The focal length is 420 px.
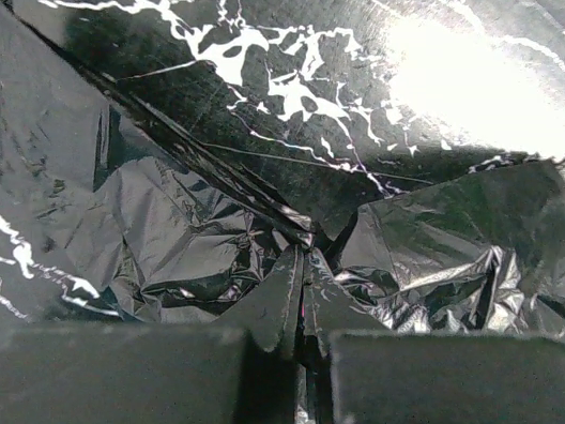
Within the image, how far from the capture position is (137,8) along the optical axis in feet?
0.624

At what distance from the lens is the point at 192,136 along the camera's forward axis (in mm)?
211

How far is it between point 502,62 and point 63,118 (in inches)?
8.21

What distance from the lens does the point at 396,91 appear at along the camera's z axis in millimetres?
195

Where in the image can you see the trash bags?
(178,229)

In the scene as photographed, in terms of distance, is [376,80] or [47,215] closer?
[376,80]

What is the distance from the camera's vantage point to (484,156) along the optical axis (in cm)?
20.4

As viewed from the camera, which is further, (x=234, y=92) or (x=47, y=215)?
(x=47, y=215)

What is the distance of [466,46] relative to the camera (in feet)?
0.605

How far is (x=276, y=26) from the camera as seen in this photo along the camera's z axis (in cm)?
18.8

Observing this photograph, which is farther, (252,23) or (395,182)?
(395,182)

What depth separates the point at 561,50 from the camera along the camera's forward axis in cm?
18.2

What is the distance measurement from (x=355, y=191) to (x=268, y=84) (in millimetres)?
70

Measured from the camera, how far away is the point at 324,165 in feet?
0.695

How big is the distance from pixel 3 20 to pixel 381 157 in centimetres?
18.3

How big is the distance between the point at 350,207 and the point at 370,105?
0.176ft

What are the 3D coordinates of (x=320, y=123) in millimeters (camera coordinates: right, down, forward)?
(19, -43, 204)

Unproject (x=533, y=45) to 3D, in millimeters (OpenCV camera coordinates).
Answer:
(116, -77, 182)
